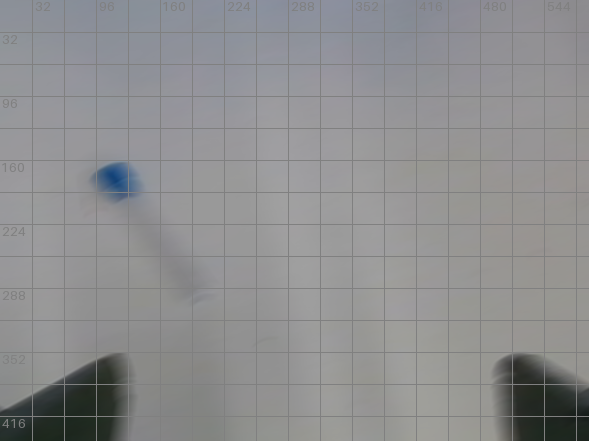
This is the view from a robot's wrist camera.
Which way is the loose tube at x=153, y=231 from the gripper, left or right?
left
